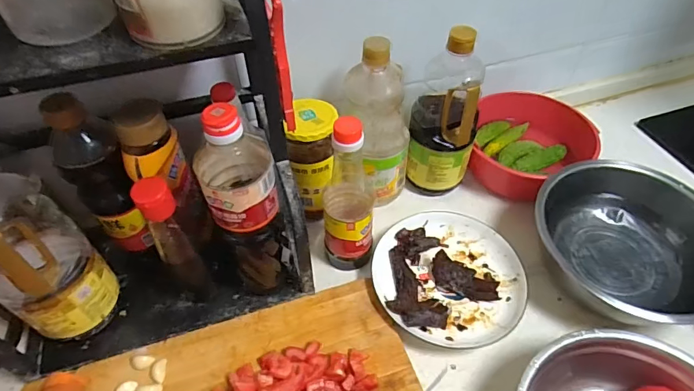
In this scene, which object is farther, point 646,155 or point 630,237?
point 646,155

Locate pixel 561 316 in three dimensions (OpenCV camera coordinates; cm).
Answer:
(28.0, 15.9, 56.1)

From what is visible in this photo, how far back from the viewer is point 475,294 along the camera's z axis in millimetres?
578

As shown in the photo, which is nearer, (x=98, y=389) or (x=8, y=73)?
(x=8, y=73)

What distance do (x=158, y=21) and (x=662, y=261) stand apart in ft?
2.25

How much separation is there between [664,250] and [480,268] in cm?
26.4

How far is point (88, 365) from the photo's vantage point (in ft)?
1.69

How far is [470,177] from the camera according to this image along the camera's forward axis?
28.22 inches

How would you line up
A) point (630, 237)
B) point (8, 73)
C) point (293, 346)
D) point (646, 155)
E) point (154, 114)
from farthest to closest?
point (646, 155) → point (630, 237) → point (293, 346) → point (154, 114) → point (8, 73)

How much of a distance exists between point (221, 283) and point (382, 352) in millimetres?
226

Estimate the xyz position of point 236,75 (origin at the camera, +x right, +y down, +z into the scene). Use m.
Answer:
(-0.147, -0.159, 0.568)

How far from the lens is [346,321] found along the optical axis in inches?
21.43

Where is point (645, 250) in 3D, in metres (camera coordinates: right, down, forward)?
(0.431, 0.080, 0.619)

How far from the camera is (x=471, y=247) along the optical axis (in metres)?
0.63

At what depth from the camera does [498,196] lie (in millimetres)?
710

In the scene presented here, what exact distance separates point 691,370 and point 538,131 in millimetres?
445

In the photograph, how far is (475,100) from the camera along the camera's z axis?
1.822ft

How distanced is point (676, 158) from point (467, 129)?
1.474ft

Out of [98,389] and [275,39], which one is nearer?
[275,39]

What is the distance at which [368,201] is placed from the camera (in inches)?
21.31

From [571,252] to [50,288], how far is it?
657mm

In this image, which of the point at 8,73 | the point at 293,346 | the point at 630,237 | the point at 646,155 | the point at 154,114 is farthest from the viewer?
the point at 646,155

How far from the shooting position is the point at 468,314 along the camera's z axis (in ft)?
1.83
